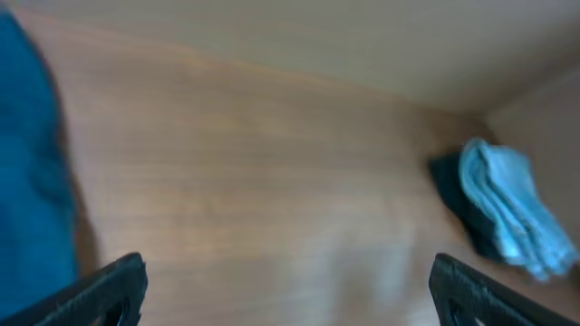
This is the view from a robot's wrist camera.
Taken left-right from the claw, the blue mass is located 9.7 inches to the left.
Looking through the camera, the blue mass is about 11.0 inches away.
